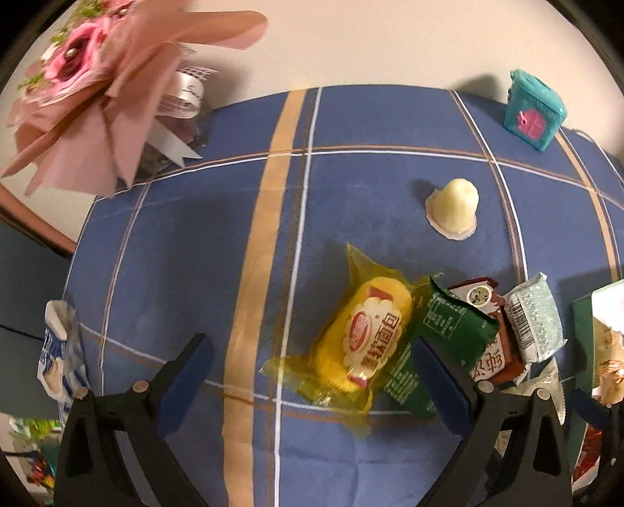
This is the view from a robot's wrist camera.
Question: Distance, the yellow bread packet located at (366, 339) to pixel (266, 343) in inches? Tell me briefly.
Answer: Estimated: 3.3 in.

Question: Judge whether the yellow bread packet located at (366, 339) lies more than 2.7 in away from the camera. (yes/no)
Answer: yes

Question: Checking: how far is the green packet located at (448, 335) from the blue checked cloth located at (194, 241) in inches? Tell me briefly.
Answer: Looks like 8.8 in.

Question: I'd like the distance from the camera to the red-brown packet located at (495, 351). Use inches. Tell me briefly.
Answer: The depth is 4.5 in.

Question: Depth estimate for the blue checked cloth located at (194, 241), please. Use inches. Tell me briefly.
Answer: It's 8.5 in away.

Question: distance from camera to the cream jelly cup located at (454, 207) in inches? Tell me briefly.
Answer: Around 5.9 in.

